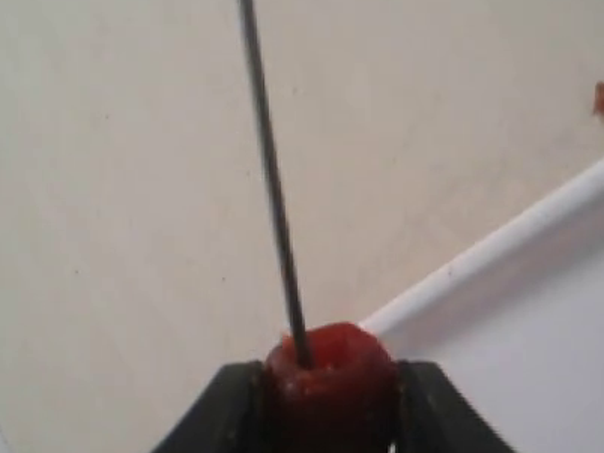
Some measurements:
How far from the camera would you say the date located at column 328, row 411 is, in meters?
~0.114 m

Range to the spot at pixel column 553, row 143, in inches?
~7.8 in

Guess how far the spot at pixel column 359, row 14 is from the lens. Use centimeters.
~23.0 cm

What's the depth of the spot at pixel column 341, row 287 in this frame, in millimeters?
~260 mm

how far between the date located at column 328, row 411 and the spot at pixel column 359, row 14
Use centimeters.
~15.0 cm

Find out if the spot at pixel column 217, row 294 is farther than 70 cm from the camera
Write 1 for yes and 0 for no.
0

